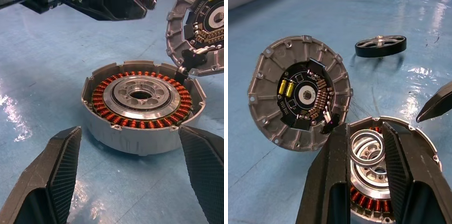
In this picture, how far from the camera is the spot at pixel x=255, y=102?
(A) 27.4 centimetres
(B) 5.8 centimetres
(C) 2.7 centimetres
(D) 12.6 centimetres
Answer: D
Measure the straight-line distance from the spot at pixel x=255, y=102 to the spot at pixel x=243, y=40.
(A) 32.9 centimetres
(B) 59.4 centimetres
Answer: A
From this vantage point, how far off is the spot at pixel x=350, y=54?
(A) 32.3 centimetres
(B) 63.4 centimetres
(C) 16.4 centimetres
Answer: A
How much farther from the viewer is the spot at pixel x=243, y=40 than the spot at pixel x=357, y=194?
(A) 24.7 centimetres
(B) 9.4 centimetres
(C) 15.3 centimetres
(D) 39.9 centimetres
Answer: A
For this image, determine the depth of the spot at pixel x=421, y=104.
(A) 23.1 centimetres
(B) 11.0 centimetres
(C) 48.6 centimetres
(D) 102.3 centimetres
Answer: A
